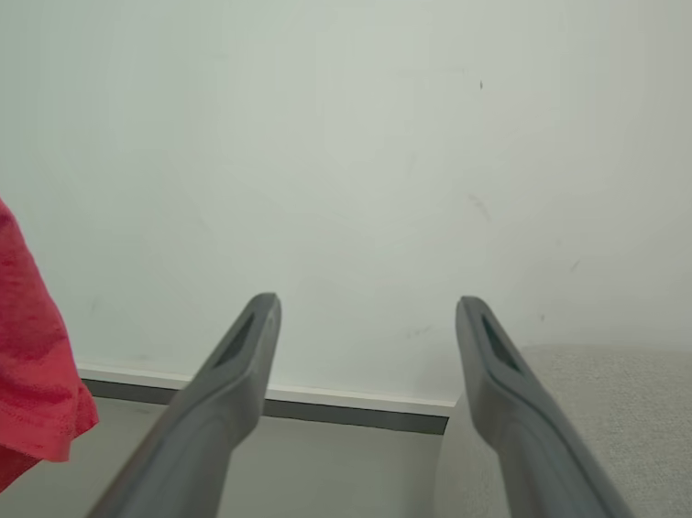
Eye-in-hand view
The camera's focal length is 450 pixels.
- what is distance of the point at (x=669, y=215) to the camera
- Approximately 61.9cm
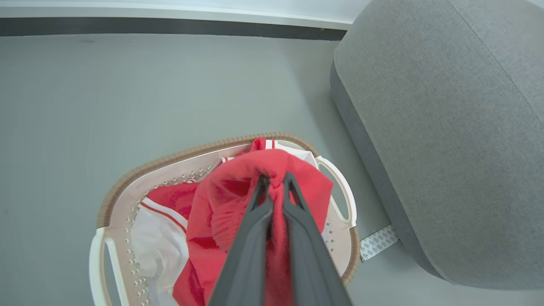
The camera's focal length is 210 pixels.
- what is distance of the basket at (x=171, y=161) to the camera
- Approximately 25.9cm
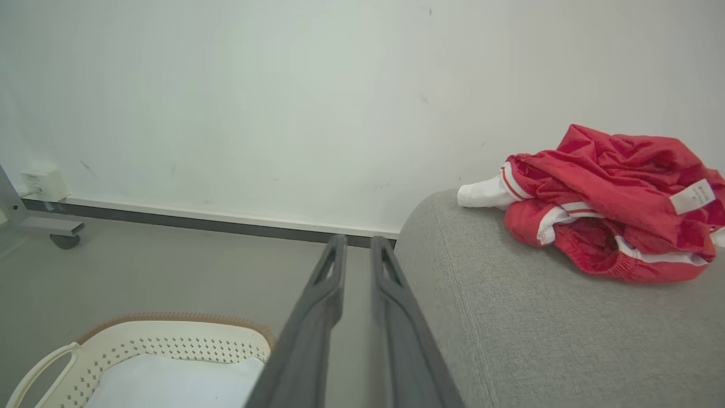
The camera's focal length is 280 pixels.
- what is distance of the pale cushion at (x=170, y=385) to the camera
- Approximately 43.9cm
